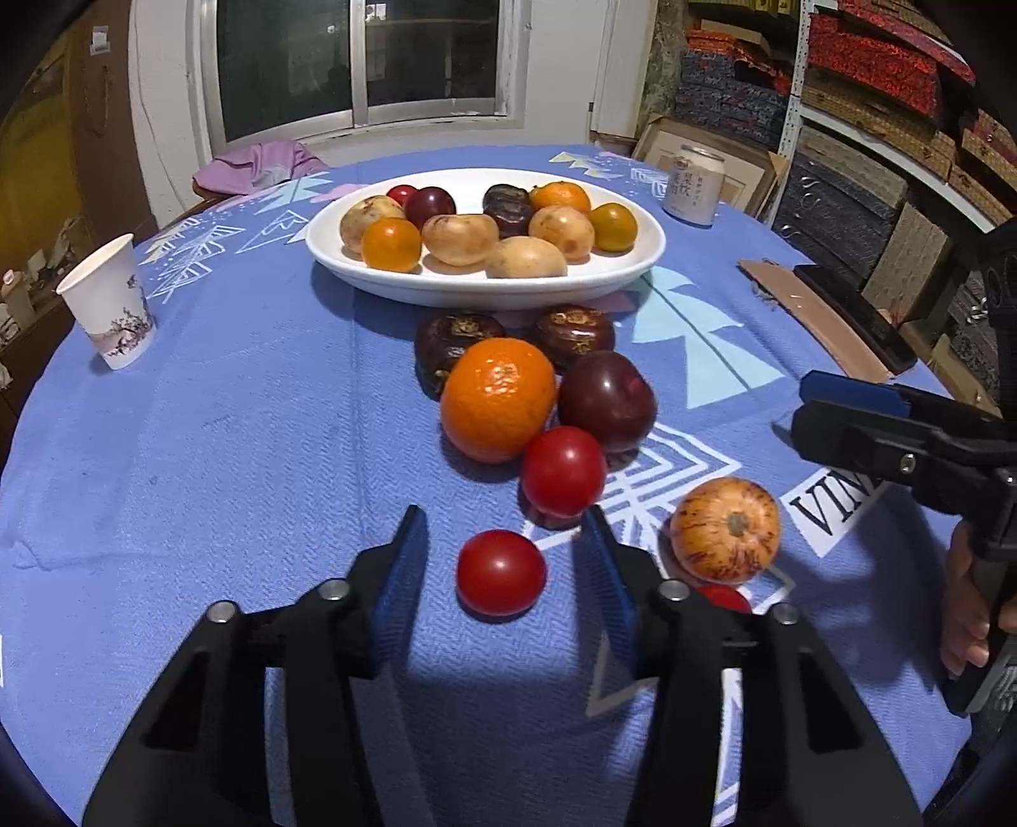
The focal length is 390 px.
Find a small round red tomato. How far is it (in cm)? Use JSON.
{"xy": [499, 572], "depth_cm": 10.2}
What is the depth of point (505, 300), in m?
0.181
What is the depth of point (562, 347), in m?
0.178
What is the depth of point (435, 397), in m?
0.175
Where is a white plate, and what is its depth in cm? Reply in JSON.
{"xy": [591, 280], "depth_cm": 17.8}
